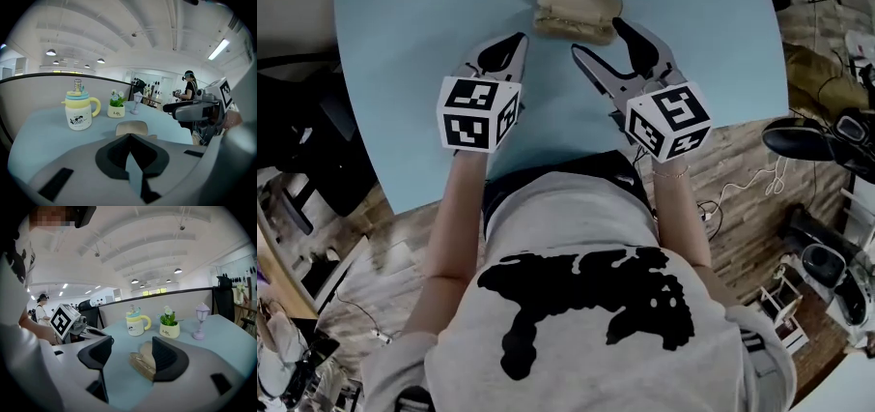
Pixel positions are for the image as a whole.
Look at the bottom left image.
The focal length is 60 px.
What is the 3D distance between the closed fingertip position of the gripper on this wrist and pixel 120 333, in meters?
0.405

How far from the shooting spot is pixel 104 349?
0.067 metres

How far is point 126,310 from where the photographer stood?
0.828 m

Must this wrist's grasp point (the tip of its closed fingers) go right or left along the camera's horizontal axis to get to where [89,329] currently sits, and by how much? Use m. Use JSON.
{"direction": "left", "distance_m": 0.132}

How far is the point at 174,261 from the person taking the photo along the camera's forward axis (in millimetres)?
3071

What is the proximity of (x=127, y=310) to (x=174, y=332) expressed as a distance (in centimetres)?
62.7

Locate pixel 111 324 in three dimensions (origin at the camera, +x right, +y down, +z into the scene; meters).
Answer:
(-0.338, 0.280, 0.988)

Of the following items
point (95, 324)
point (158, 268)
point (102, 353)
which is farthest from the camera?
point (158, 268)

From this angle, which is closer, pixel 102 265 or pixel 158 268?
pixel 102 265

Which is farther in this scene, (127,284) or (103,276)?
(127,284)

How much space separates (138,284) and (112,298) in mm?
2951

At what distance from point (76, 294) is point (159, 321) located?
6329 mm

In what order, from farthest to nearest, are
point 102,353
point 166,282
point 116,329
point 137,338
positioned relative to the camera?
1. point 166,282
2. point 116,329
3. point 137,338
4. point 102,353

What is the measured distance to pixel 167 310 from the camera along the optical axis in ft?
0.960

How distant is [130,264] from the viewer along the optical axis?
362.7 cm

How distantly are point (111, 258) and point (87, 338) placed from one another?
4125 mm

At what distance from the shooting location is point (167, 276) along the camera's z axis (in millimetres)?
4931

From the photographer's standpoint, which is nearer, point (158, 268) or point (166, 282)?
point (158, 268)

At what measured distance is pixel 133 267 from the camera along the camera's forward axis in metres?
3.936

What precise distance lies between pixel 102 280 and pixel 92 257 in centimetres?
137.6

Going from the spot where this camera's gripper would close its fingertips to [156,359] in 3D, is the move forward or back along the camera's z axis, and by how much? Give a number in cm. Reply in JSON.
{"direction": "back", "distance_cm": 4.5}

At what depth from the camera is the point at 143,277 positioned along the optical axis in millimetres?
5348

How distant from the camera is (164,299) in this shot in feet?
2.110

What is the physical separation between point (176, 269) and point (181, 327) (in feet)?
13.637

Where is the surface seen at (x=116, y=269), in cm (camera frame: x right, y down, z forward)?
(-106.9, -279.9, 395.4)

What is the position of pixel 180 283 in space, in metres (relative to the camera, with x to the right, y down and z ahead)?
(4.422, -2.173, 4.363)

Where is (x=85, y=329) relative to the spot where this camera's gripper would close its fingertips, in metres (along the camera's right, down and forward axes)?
(-0.133, 0.017, 0.050)
